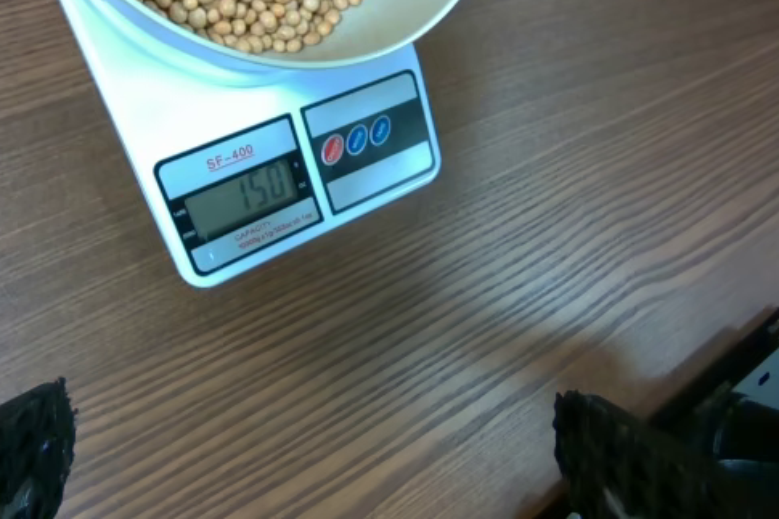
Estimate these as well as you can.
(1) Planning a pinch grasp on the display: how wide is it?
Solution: about 2.1 cm
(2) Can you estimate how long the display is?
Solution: about 5.0 cm
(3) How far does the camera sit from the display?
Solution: about 23.9 cm
